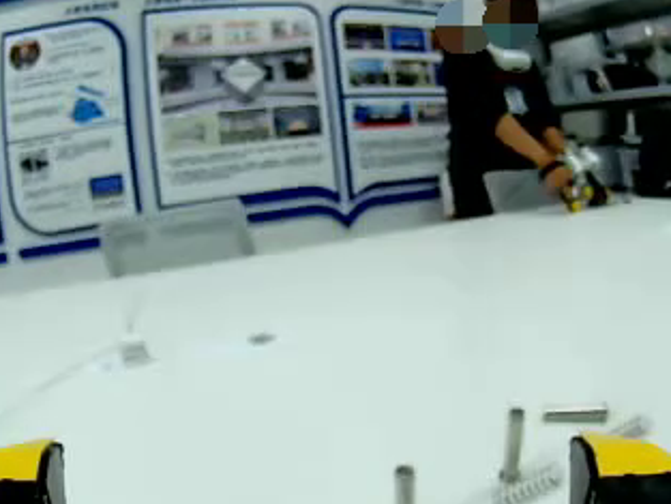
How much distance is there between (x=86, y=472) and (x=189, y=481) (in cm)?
9.7

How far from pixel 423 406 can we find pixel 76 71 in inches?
87.83

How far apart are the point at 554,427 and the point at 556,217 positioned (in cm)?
110.6

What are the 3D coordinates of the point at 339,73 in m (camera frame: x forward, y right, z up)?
(2.374, 0.031, 0.980)

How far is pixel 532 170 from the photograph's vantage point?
5.079 feet

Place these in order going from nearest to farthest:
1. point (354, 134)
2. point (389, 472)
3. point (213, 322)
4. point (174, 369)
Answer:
1. point (389, 472)
2. point (174, 369)
3. point (213, 322)
4. point (354, 134)

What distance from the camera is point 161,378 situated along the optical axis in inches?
19.61

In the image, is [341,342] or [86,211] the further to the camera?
[86,211]

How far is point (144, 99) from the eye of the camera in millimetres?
2010

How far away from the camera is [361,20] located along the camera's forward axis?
2.370 metres

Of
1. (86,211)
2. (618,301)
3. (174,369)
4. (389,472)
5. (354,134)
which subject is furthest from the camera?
(354,134)

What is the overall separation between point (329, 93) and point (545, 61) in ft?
5.641

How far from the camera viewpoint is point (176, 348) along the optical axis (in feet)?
1.927

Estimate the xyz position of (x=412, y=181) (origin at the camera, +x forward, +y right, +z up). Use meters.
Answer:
(2.646, 0.460, 0.416)

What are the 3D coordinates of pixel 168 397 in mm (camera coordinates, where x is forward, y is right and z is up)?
(453, -180, -160)

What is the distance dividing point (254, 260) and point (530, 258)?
655 mm

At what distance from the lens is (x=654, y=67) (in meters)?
1.820

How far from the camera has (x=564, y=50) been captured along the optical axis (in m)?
2.842

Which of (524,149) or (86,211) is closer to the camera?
(524,149)

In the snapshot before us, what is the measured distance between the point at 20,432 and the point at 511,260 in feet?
2.847

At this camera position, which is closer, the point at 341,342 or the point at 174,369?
the point at 174,369

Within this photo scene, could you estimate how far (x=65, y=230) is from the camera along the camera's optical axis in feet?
6.452

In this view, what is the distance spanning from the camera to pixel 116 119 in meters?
1.975
